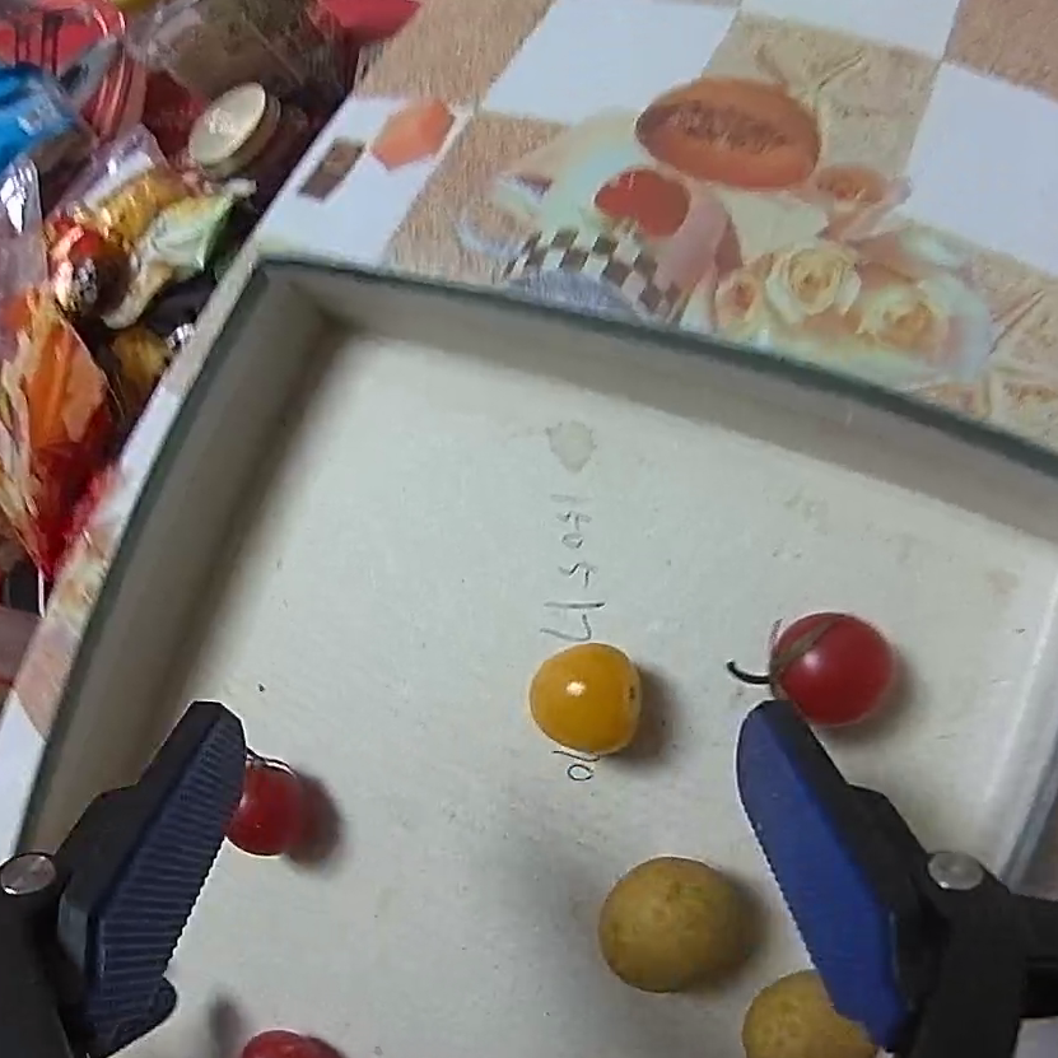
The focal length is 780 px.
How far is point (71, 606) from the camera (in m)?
0.241
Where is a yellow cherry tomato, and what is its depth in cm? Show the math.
Position in the image: (582, 689)
Edges: (529, 698), (641, 698)
Size in the image = 641 - 529 = 112 px
True size: about 2.2 cm
Distance from the camera = focal length * true size / size in the image = 780 * 2.2 / 112 = 15.3 cm
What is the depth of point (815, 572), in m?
0.150
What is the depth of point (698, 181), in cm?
18.8
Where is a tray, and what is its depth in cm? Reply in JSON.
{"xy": [405, 488], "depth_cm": 19.4}
